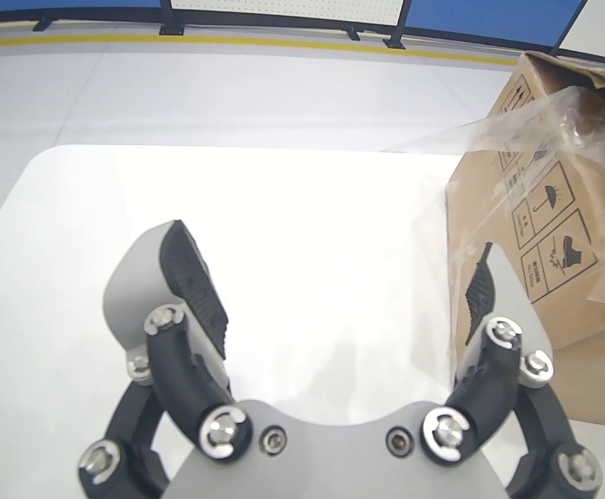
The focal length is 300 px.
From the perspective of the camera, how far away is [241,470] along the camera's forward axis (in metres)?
0.059

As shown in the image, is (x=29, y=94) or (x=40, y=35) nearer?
(x=29, y=94)

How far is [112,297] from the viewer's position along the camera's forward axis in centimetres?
8.8

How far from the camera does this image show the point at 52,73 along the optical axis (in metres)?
1.420

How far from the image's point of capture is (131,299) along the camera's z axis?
88mm

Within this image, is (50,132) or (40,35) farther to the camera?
(40,35)

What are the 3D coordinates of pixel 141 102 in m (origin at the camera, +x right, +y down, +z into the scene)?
(-0.730, -0.662, 1.370)

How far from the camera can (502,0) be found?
183.8 cm

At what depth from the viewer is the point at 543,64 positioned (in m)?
0.189

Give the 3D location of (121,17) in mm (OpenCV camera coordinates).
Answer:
(-1041, -1311, 1657)

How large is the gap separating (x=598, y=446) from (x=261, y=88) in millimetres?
1722

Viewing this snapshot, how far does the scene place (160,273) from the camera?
0.089 m

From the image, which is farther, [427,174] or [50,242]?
[427,174]

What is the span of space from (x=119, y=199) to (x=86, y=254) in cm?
6.4

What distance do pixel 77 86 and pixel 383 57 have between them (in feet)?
5.736

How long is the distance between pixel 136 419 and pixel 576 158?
0.714 ft

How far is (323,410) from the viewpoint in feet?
0.715
